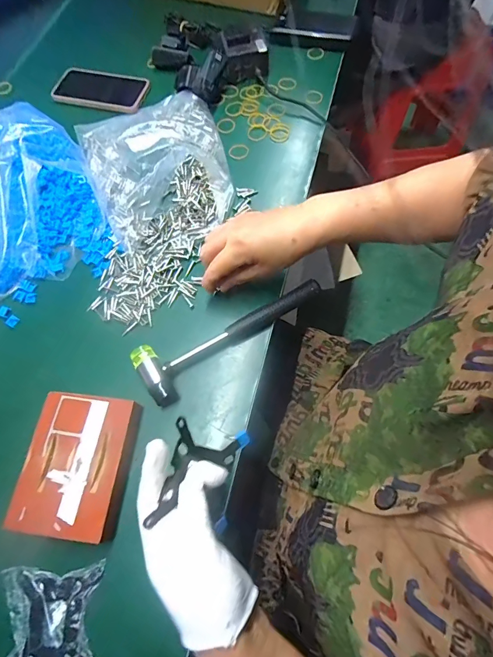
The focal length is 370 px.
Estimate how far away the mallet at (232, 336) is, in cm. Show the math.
Edges: (142, 382), (317, 283)
Physical size parallel to the image plane ≈ 24.6 cm
Size in pixels = √((317 - 142)² + (382 - 283)²) = 201 px
Distance = focal length × physical size / size in pixels = 370 × 24.6 / 201 = 45.3 cm
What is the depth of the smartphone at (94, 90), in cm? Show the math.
Edges: (56, 84), (145, 97)
Physical size parallel to the image plane ≈ 15.7 cm
Size in pixels = √((145 - 56)² + (97 - 84)²) = 90 px
Distance = focal length × physical size / size in pixels = 370 × 15.7 / 90 = 64.5 cm
